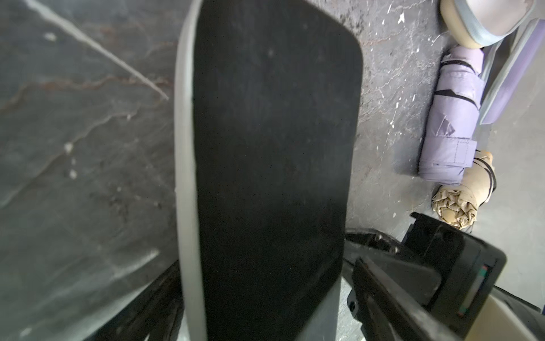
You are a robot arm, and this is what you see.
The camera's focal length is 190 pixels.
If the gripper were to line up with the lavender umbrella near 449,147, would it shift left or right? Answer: right
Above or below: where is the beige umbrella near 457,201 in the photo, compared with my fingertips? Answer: above
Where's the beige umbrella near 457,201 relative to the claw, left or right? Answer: right
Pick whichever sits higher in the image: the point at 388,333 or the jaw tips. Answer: the jaw tips
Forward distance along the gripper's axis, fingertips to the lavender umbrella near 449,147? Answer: 14.9 cm
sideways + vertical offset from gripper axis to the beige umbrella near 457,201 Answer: right: 28.5 cm; down: 9.4 cm
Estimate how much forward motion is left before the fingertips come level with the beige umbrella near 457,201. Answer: 17.3 cm
